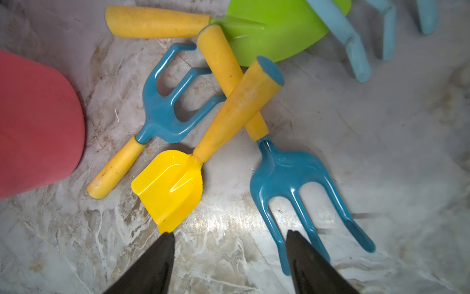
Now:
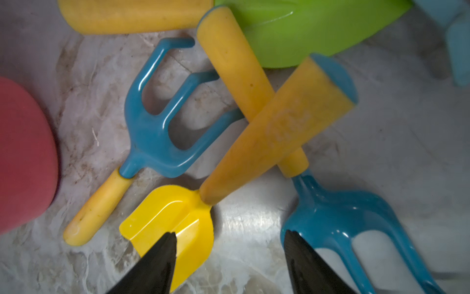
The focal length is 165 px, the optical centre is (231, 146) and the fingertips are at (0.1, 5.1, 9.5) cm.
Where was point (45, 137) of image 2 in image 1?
[77, 113]
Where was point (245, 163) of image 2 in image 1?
[223, 124]
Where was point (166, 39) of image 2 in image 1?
[176, 43]
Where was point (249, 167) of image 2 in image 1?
[225, 127]
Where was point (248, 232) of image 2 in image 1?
[228, 188]
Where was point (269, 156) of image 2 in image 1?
[236, 118]
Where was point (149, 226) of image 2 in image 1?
[155, 183]
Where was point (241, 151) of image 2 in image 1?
[221, 116]
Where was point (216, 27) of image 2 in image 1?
[209, 38]
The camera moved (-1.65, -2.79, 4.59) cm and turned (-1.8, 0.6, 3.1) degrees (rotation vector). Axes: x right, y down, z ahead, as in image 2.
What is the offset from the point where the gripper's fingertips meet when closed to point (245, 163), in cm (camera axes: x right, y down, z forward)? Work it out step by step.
In image 1: (223, 124)
Lens distortion: small, but non-square pixels can throw off triangulation
Estimated depth ≈ 8.4 cm
Right of the camera = (x - centre x) × depth / focal length = (245 - 231) × 8.4 / 165 = 0.7 cm
Down from the camera = (y - centre y) × depth / focal length = (163 - 146) × 8.4 / 165 = 0.9 cm
Offset = (right, down, depth) - fingertips = (0.7, 0.9, 8.4) - (0.1, 5.1, 9.5) = (0.6, -4.2, -1.1) cm
If I closed now, would that point be between the fingertips? no
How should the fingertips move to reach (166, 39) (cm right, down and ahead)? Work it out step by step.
In image 1: (176, 43)
Lens distortion: small
Without the rotation = (176, 43) rotated by (1.8, -0.6, -3.1) degrees = (167, 39)
Shift in x = 167 - 166 = 1 px, too small to triangulate
Estimated depth ≈ 11.4 cm
Right of the camera ≈ -4.5 cm
Down from the camera ≈ -6.9 cm
Offset = (right, down, depth) - fingertips = (-4.5, -6.9, 11.4) - (0.1, 5.1, 9.5) = (-4.6, -12.0, 1.9) cm
If I closed now, would that point be between the fingertips? no
